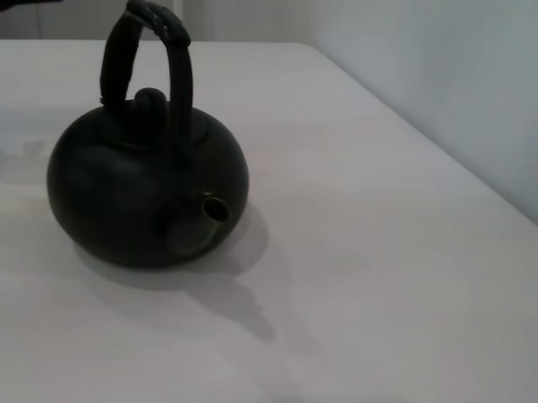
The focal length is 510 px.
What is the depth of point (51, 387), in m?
0.257
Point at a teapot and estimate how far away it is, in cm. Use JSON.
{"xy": [144, 197], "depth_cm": 28.7}
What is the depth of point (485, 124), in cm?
47.3
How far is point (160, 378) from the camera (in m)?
0.268
